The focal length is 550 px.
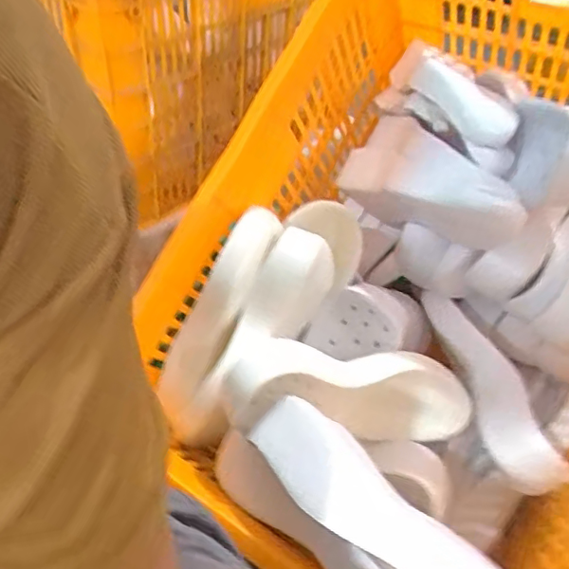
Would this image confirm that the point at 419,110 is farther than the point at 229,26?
No

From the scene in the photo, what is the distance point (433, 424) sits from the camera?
62.8cm

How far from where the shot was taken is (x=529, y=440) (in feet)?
1.946

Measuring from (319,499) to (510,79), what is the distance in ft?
2.021

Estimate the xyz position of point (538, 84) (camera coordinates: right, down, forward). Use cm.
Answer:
(37.3, -29.3, 80.9)

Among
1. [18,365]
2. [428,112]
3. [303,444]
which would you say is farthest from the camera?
[428,112]

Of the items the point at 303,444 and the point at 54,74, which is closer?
the point at 54,74

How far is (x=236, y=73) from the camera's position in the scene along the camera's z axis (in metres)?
0.926

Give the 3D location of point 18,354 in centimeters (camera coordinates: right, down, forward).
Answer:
(-9.3, 2.4, 19.2)

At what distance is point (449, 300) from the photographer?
72.7cm

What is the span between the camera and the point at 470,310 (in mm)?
779

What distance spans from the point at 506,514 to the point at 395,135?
1.625 ft

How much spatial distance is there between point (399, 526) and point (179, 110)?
2.281 ft

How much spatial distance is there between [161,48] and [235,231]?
1.115ft

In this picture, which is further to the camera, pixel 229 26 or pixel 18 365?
pixel 229 26

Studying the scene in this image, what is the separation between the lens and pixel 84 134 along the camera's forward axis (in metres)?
0.191

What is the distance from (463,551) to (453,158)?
15.25 inches

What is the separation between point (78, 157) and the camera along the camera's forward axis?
18.6 cm

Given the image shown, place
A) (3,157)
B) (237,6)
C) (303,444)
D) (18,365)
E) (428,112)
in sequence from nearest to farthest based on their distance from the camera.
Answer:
(3,157)
(18,365)
(303,444)
(428,112)
(237,6)

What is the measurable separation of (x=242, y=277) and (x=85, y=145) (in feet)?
1.418

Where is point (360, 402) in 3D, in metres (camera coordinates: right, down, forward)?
(0.083, 0.128, 0.596)

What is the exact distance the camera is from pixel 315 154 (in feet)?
2.465

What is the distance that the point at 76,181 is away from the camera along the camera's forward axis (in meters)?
0.185
